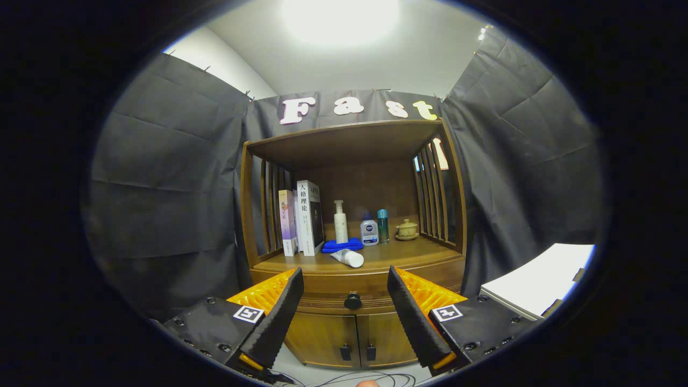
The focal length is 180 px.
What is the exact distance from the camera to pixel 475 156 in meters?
1.024

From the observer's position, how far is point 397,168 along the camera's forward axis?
0.706m

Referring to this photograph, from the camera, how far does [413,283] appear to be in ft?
0.360

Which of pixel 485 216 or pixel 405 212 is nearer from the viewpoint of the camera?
pixel 405 212

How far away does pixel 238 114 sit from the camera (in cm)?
103.8

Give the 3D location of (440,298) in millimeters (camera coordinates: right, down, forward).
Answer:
(58, 70, 82)

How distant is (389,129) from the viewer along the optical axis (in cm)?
41.3

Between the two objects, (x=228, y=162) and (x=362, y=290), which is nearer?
(x=362, y=290)

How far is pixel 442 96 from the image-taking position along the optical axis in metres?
1.550

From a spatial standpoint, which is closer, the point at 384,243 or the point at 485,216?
the point at 384,243

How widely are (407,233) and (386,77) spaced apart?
7.930 feet

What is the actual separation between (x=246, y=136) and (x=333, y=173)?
853 millimetres

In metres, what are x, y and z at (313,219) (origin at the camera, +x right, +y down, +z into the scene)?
(-0.112, 0.068, 0.551)

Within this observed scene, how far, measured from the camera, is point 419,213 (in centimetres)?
66.2

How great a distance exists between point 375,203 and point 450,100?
5.169 feet

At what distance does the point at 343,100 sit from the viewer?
4.296 ft

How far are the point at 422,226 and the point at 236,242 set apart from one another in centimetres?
95.8

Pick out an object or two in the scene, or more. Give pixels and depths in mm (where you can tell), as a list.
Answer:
- slim teal bottle [382, 226]: 601 mm
- folded blue cloth [342, 245]
- drawer [322, 305]: 347 mm
- countertop [398, 257]: 428 mm
- small pale lidded cup [407, 229]: 588 mm
- tall white pump bottle [340, 222]: 608 mm
